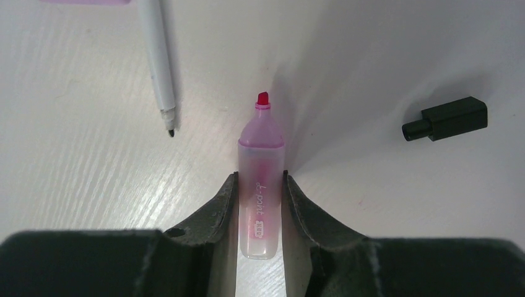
Side to side, the width of the thick pink plastic marker located at x=261, y=142 is about 2.2 cm.
